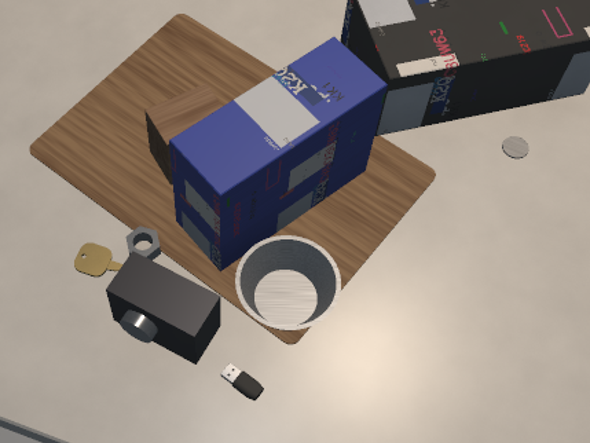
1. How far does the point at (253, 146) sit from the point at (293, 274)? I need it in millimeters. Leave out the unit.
129
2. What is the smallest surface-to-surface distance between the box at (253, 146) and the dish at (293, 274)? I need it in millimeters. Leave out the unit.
10
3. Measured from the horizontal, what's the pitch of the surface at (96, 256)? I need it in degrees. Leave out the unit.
0
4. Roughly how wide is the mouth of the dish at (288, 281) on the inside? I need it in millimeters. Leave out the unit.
74
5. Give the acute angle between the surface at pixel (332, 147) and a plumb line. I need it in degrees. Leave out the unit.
0
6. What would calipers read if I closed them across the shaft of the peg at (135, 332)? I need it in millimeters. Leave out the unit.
28
